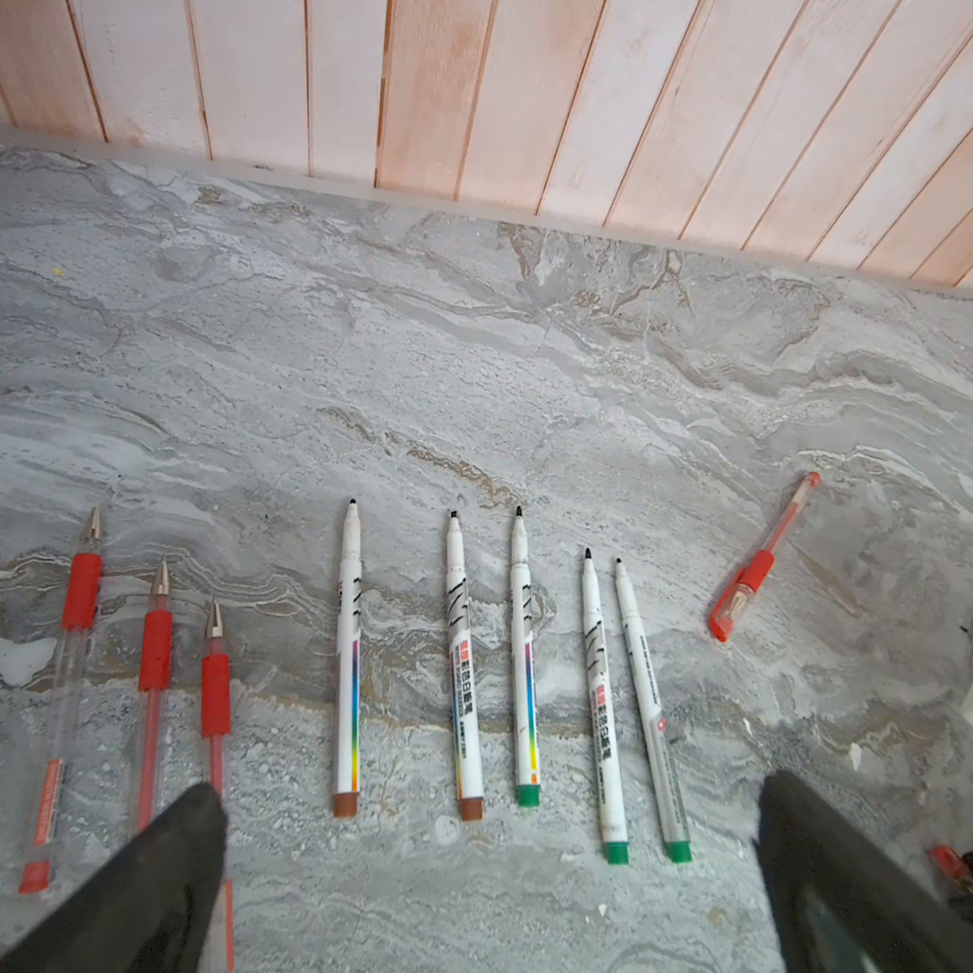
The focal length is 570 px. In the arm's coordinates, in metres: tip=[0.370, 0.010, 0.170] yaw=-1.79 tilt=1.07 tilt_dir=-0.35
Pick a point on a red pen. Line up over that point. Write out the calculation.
Red pen: at (734, 602)
Where the gripper would land: (393, 859)
Gap right in the picture ≈ 0.177 m
Gap up in the picture ≈ 0.112 m
Picture right, in the arm's axes = (cos(yaw), sin(yaw)) = (cos(-1.79), sin(-1.79)) = (-0.217, -0.976)
Picture up, in the arm's axes = (-sin(yaw), cos(yaw)) = (0.976, -0.217)
Move = gap right × picture right + gap up × picture up = 0.177 × (-0.217, -0.976) + 0.112 × (0.976, -0.217) = (0.071, -0.197) m
Target = tip + move = (0.370, 0.010) + (0.071, -0.197) = (0.441, -0.187) m
Distance to move = √(0.071² + (-0.197)²) = 0.209 m
Lined up to begin with (within 0.02 m)? 0.209 ≥ 0.02, so no
